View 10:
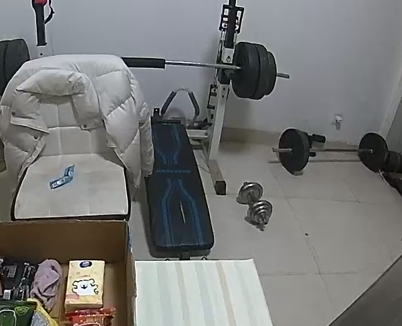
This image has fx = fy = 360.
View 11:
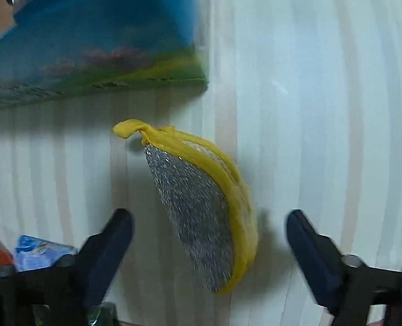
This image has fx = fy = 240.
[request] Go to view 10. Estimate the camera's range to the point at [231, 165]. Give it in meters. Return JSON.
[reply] {"value_m": 2.31}
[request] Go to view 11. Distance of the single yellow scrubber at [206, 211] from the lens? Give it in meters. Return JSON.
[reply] {"value_m": 0.14}
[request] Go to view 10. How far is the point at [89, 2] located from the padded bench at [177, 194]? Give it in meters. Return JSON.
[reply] {"value_m": 1.18}
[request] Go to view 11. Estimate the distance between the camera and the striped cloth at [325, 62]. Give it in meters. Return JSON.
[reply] {"value_m": 0.15}
